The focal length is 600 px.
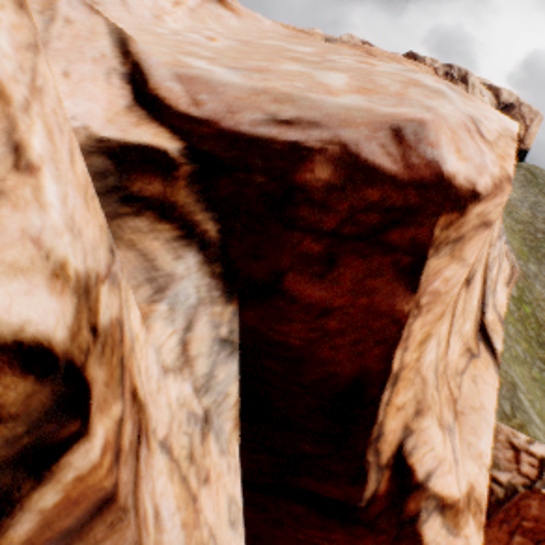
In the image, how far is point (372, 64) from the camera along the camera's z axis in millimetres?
8681

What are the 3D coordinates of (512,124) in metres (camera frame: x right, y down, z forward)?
(3.61, -2.22, 8.37)

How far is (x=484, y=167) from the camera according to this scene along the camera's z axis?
6.60 meters

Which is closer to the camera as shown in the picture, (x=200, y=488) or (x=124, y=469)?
(x=124, y=469)

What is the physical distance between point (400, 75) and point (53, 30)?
14.7 feet

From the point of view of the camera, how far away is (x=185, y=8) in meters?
9.94

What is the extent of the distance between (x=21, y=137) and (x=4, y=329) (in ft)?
3.76

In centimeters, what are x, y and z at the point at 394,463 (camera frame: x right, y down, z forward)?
(160, 234, 805)

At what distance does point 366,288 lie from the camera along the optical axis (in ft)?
21.7

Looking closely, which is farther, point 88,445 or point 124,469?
point 124,469

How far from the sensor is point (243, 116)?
642cm

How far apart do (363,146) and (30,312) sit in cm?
386

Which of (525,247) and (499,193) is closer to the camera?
(499,193)

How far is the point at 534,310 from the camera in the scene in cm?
4935

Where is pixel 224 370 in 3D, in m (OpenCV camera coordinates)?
(-0.44, 0.92, 6.37)

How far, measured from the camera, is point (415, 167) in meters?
6.16

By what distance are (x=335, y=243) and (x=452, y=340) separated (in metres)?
4.23

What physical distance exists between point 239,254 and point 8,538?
3.13m

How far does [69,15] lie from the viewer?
242 inches

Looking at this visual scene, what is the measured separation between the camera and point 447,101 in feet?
23.4

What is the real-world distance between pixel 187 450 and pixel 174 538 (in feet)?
2.36

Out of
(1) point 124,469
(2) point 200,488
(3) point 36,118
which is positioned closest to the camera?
(3) point 36,118

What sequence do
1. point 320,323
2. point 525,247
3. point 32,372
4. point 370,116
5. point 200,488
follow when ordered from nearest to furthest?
point 32,372 → point 200,488 → point 370,116 → point 320,323 → point 525,247
